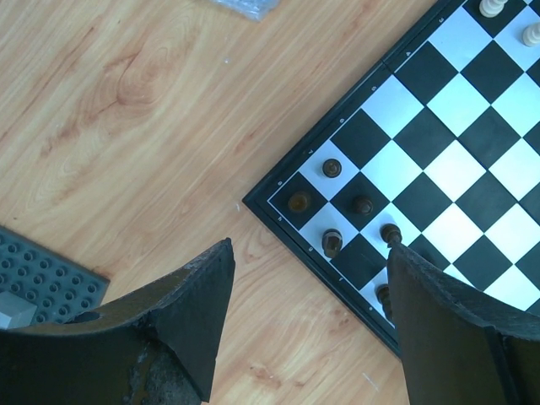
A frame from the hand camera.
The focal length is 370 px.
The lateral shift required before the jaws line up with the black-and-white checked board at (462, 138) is 5 in to the right.
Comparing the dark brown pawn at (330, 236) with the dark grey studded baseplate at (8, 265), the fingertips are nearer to the dark brown pawn.
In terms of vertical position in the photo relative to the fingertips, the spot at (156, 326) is further down.
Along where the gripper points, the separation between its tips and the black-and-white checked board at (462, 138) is 6 in.
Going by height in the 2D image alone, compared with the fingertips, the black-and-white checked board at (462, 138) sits higher.
